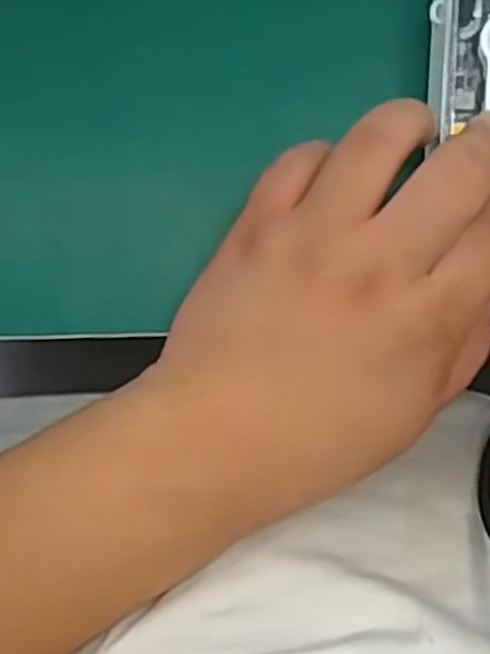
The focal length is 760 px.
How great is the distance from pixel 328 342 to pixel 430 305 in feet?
0.110

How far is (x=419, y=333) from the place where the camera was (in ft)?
0.800

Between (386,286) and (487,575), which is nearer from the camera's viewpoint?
(386,286)

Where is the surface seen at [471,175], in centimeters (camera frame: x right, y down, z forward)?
(6.9, -4.7, 23.7)

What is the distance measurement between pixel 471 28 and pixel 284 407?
0.157 m

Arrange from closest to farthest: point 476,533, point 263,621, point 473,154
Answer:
point 473,154, point 263,621, point 476,533

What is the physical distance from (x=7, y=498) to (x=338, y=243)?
0.147 metres

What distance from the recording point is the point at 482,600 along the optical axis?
27.3 cm

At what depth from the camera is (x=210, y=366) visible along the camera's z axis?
26.0 cm

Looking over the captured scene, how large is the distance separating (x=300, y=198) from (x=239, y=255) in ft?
0.094

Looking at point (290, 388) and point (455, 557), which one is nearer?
point (290, 388)

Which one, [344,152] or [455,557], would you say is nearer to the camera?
[344,152]

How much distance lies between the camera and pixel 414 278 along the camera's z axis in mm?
243

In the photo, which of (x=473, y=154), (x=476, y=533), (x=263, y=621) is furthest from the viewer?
(x=476, y=533)

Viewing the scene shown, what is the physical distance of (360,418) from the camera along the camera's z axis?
0.260m

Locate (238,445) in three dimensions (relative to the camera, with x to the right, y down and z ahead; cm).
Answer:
(-0.2, 3.8, 25.1)

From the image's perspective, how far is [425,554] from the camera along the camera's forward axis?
28.3 centimetres

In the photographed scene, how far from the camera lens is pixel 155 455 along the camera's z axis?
259 millimetres

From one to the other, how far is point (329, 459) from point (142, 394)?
0.227 ft

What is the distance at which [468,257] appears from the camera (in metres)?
0.246

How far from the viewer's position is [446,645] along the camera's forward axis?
0.818ft

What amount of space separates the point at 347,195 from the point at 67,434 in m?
0.132

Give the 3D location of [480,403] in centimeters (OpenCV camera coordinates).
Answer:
(12.1, 3.9, 41.2)
